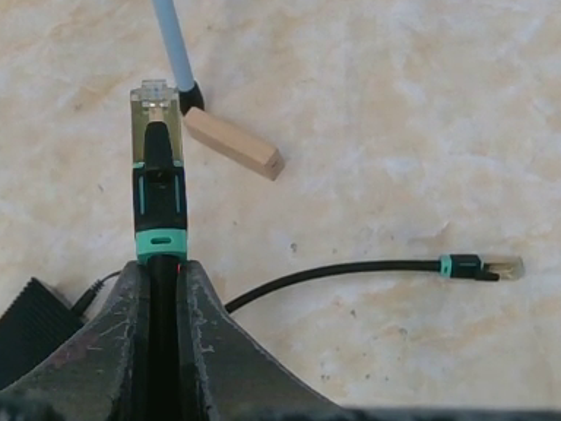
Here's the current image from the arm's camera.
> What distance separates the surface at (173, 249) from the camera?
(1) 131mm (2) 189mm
(1)
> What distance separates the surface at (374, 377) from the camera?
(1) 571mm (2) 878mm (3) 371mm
(3)
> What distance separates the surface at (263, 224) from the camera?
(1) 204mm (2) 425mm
(2)
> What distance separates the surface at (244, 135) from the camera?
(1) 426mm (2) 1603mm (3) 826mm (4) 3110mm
(1)
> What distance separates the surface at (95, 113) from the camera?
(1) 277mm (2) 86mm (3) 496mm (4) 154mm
(3)
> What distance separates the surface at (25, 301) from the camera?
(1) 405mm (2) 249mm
(1)
